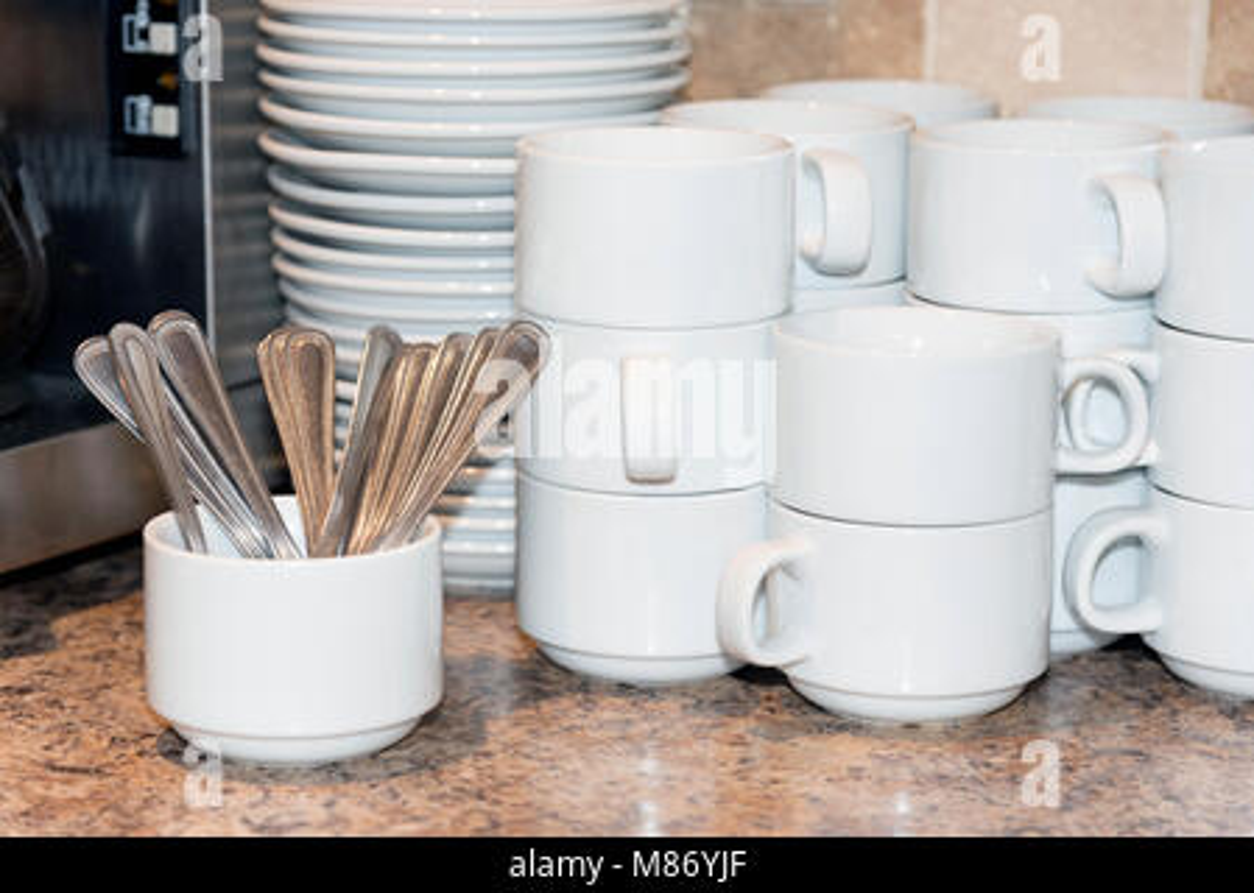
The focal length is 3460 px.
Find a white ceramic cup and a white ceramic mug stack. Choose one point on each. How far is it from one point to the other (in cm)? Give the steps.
White ceramic cup: pixel (934, 417), depth ≈ 96.6 cm
White ceramic mug stack: pixel (646, 386), depth ≈ 98.1 cm
Difference across the image ≈ 8.1 cm
Depth difference = 98.1 - 96.6 = 1.5 cm
Straight-line distance = √(difference across the image² + depth difference²) = √(8.1² + 1.5²) = 8.2 cm
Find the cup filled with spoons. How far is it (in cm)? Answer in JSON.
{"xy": [316, 553], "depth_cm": 99.4}
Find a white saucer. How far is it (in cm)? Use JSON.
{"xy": [476, 68], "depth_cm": 108.3}
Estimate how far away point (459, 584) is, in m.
1.134
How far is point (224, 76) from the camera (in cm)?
112.9
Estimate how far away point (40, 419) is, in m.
1.115
